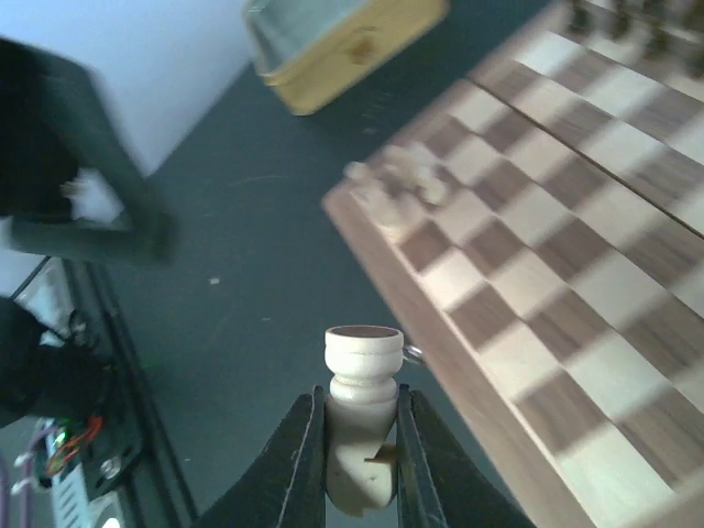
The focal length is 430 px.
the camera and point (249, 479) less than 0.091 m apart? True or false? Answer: True.
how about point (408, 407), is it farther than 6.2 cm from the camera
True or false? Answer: True.
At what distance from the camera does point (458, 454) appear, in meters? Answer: Its depth is about 0.063 m.
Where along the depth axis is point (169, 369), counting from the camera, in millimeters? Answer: 388 mm.
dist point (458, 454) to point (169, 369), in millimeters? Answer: I get 375 mm.
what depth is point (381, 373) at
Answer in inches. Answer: The camera is 3.4 in from point (381, 373).
